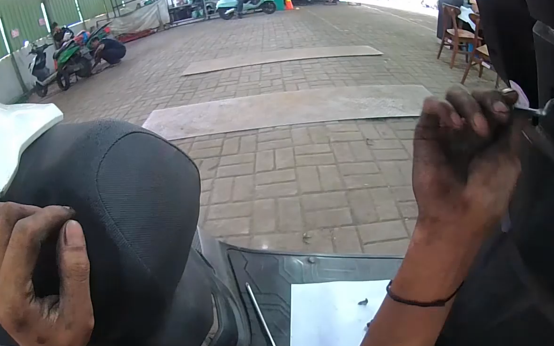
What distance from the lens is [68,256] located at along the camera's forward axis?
13.7cm

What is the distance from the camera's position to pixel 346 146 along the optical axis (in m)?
1.62

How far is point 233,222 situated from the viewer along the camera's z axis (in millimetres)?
1225

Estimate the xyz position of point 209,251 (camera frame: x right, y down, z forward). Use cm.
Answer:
(-13.6, 15.6, 55.6)

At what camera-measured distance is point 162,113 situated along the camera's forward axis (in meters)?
2.31

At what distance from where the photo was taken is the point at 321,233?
3.726 feet

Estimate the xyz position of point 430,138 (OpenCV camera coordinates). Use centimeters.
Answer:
(11.9, -3.0, 20.2)

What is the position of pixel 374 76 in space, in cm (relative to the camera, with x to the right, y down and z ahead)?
(93.3, -94.8, 258.2)

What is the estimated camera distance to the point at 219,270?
0.53 m

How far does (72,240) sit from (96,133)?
0.355 feet

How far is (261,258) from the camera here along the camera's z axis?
0.56 metres

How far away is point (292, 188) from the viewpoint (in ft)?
4.52

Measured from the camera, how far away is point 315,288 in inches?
19.67
